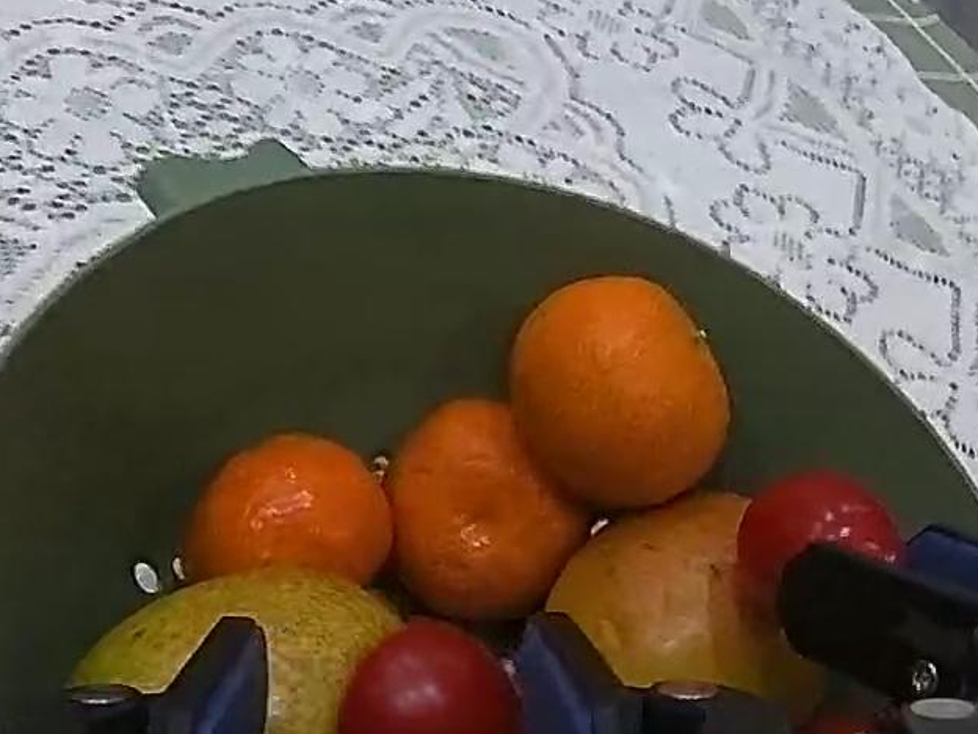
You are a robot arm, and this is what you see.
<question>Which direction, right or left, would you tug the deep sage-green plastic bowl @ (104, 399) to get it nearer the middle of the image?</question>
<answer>right</answer>
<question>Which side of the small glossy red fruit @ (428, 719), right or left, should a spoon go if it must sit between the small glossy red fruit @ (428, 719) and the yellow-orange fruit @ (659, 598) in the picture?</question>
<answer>right</answer>
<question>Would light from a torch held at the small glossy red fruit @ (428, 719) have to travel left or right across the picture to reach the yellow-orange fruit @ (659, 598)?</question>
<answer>right</answer>
